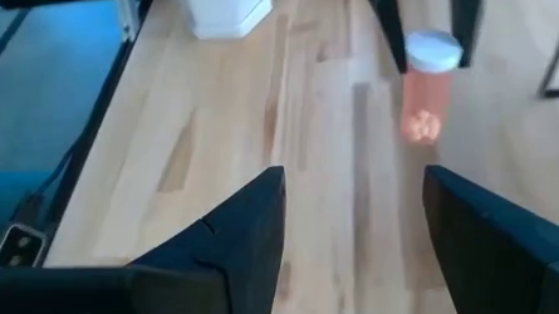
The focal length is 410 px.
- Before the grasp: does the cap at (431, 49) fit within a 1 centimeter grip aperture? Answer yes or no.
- No.
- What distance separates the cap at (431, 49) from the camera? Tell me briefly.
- 19.3 centimeters, roughly.
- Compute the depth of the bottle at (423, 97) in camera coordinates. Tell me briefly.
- Roughly 20.4 centimeters.
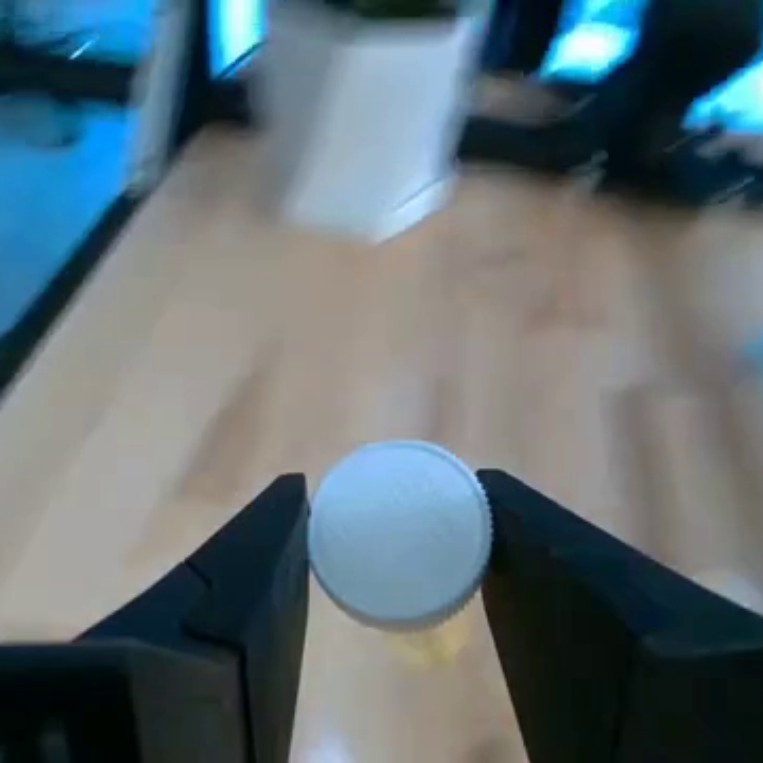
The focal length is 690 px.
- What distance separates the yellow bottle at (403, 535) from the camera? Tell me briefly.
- 9.5 centimeters, roughly.
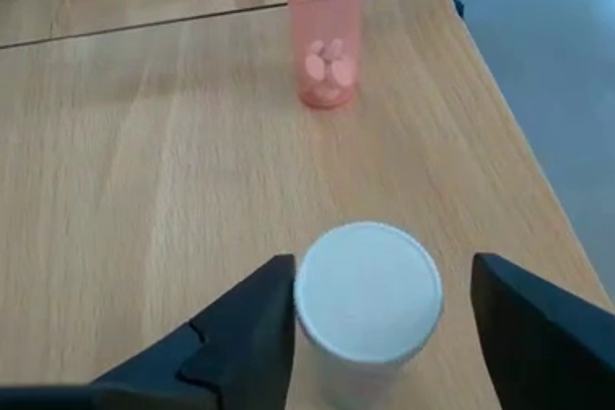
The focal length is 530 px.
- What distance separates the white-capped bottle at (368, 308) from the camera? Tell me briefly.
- 8.9 centimeters, roughly.
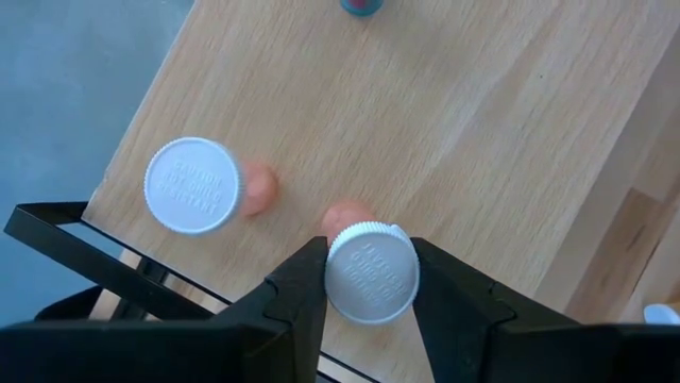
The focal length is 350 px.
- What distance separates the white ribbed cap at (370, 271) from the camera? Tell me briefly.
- 8.7 centimeters, roughly.
